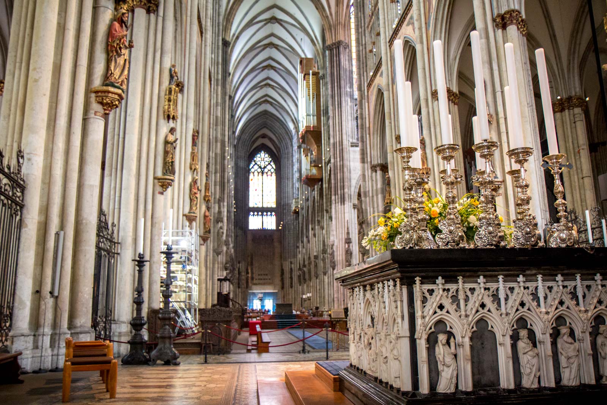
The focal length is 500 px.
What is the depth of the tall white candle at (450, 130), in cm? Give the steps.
Opposite edges: (450, 114), (450, 143)
True size ≈ 20.2 cm
Apparent size = 143 − 114 = 29 px
Depth = focal length × true size ÷ apparent size = 500 × 20.2 ÷ 29 = 348.3 cm
